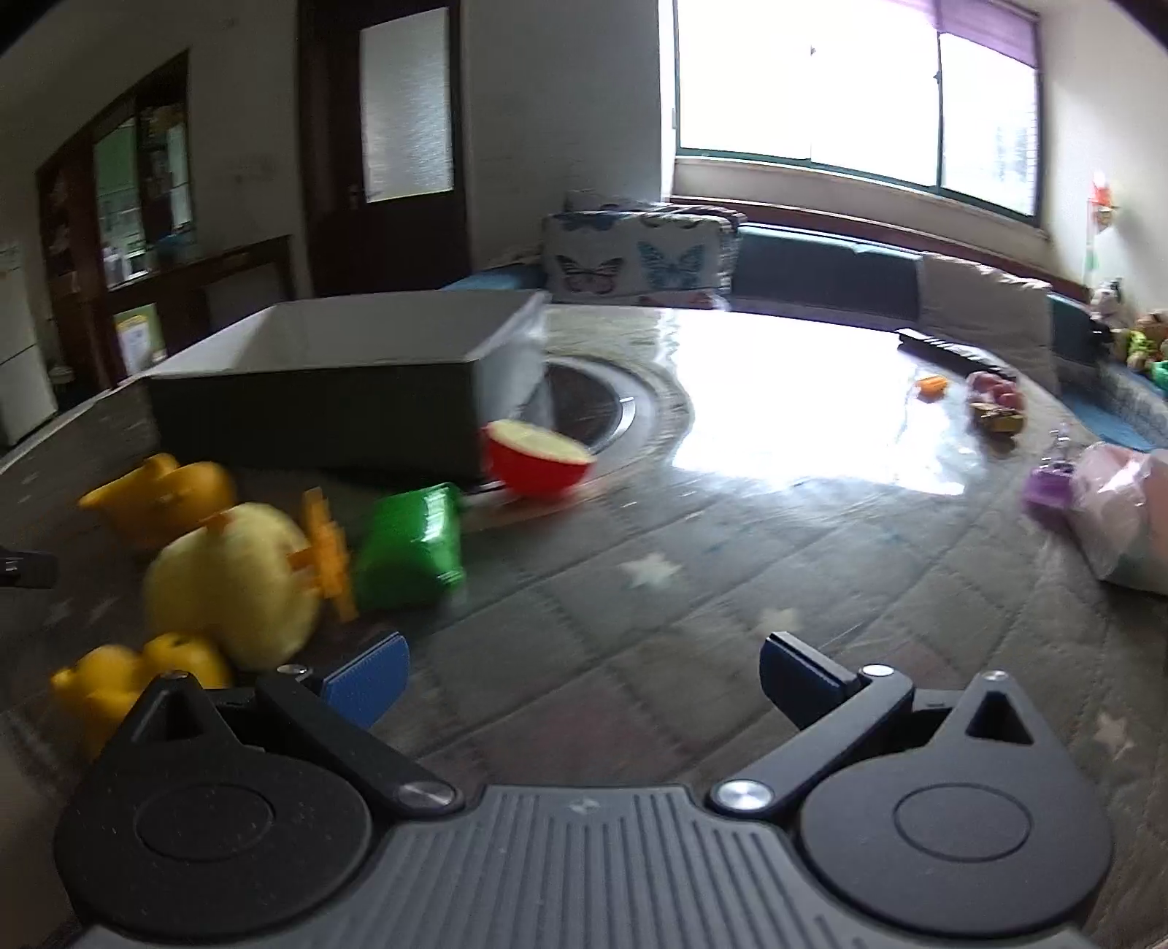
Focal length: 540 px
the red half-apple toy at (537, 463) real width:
5.0 cm
